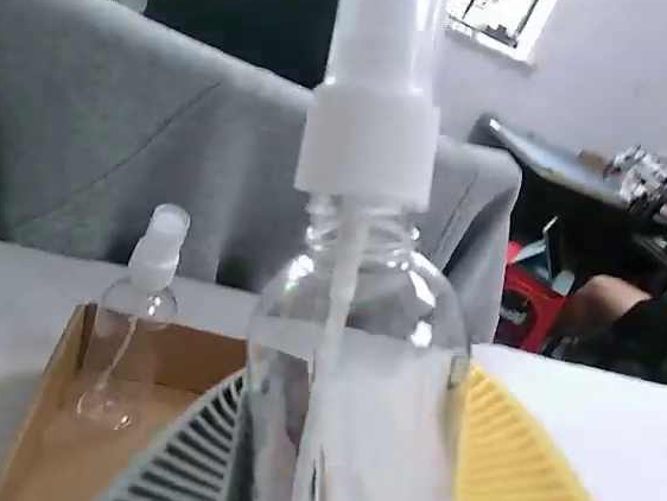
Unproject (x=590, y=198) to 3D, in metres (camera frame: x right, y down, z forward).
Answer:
(0.869, -0.174, 1.815)

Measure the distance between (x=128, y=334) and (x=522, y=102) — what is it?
82.22 inches

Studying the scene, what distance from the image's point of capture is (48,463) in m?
0.289

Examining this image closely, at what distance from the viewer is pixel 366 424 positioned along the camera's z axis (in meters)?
0.116

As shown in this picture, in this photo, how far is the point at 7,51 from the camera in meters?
0.346

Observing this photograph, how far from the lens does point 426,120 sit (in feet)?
0.372

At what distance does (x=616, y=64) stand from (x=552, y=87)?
0.254 metres

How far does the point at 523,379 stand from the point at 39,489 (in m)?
0.426

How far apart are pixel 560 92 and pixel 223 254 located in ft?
6.553

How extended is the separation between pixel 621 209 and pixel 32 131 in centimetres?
177.6

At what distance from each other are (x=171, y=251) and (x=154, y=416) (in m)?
0.125

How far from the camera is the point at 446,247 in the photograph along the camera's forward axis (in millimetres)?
497

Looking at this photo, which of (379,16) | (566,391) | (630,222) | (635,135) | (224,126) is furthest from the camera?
(635,135)

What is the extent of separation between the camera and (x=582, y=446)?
1.561 feet

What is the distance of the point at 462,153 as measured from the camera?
16.89 inches

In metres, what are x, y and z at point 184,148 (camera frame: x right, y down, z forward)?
(-0.108, -0.074, 0.392)

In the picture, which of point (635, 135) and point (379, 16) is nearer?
point (379, 16)

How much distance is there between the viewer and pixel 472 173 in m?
0.443

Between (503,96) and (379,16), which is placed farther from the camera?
(503,96)

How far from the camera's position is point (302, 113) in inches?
15.05

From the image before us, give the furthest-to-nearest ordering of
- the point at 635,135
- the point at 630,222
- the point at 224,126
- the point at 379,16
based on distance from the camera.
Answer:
the point at 635,135
the point at 630,222
the point at 224,126
the point at 379,16

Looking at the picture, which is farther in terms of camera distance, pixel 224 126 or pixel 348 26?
pixel 224 126

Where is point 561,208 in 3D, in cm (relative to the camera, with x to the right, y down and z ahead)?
(80.2, -14.8, 188.1)
